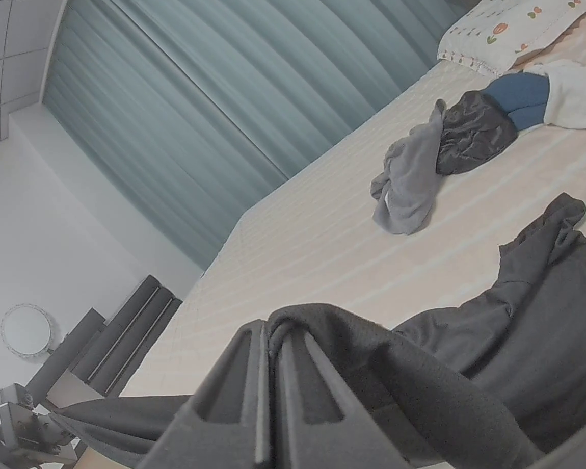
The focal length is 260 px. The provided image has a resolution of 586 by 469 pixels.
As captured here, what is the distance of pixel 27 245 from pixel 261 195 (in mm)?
2397

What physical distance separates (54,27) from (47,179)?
155.9 centimetres

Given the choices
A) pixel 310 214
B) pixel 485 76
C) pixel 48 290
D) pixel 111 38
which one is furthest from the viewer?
pixel 48 290

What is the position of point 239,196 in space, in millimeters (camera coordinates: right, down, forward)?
(-441, -309, 2145)

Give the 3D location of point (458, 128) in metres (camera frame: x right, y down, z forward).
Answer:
(0.333, -0.194, 0.450)

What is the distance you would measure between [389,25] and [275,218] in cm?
124.0

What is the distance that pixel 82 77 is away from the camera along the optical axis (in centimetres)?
169.2

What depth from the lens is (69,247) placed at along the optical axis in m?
2.16

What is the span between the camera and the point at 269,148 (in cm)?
180.2

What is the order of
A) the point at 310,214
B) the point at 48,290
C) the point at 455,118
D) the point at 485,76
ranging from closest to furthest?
the point at 455,118 → the point at 485,76 → the point at 310,214 → the point at 48,290

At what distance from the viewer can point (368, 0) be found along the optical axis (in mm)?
1080

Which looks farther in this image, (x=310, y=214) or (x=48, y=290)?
(x=48, y=290)

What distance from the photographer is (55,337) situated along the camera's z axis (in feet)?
5.95

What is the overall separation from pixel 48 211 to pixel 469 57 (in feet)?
11.48

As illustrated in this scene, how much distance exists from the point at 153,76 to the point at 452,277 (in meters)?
2.17

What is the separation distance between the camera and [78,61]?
62.69 inches

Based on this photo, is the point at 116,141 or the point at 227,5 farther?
the point at 116,141

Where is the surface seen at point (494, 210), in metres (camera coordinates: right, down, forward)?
(0.321, -0.026, 0.368)

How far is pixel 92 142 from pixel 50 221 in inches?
37.88

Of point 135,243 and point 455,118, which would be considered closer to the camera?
point 455,118

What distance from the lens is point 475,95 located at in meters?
0.42

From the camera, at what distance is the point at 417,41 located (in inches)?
46.00

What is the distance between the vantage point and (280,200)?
1.41 meters
